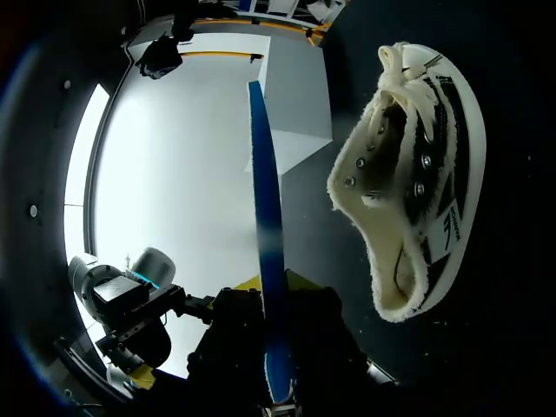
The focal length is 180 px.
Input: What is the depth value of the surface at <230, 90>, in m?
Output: Looks like 1.49 m.
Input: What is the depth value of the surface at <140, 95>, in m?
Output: Looks like 1.27 m.
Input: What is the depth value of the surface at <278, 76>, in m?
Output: Looks like 0.31 m.
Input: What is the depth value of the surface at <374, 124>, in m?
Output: Looks like 0.12 m.
